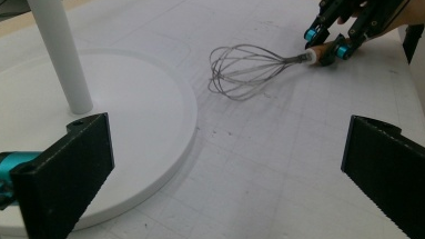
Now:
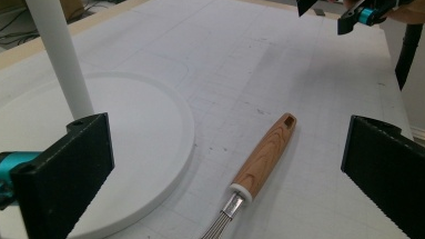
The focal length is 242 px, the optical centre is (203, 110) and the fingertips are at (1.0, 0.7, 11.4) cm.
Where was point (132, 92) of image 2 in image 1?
[130, 71]
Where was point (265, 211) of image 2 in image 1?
[272, 200]
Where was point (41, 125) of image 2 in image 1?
[30, 102]
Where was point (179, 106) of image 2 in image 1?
[180, 86]
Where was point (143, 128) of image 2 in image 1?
[142, 108]
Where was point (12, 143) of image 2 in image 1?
out of view
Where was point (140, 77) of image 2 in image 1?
[139, 55]
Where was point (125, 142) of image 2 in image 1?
[122, 123]
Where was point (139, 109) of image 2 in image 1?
[137, 88]
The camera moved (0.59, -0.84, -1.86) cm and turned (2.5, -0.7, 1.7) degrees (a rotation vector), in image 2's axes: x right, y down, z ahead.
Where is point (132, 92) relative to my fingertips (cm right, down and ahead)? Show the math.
Same point in image 1: (130, 71)
Lens distortion: small
Corrected for the turn = (130, 71) rotated by (-2.5, 0.7, -1.7) degrees = (133, 84)
Shift in y = 84 - 92 = -8 px, too small to triangulate
Depth ≈ 28.4 cm
Right of the camera = (x - centre x) × depth / focal length = (132 - 203) × 28.4 / 242 = -8.3 cm
Down from the camera = (y - centre y) × depth / focal length = (92 - 110) × 28.4 / 242 = -2.1 cm
From the fingertips = (right, down, depth) - fingertips = (-8.3, -2.1, 28.4) - (1.0, 0.7, 11.4) = (-9.3, -2.8, 17.0) cm
Between the fingers? no
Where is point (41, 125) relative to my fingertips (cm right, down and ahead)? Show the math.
Same point in image 1: (30, 102)
Lens distortion: small
Corrected for the turn = (30, 102) rotated by (-2.5, 0.7, -1.7) degrees = (34, 118)
Shift in x = 34 - 41 = -7 px, too small to triangulate
Depth ≈ 23.5 cm
Right of the camera ≈ -15.9 cm
Down from the camera ≈ 1.5 cm
From the fingertips = (right, down, depth) - fingertips = (-15.9, 1.5, 23.5) - (1.0, 0.7, 11.4) = (-16.9, 0.8, 12.1) cm
Between the fingers? no
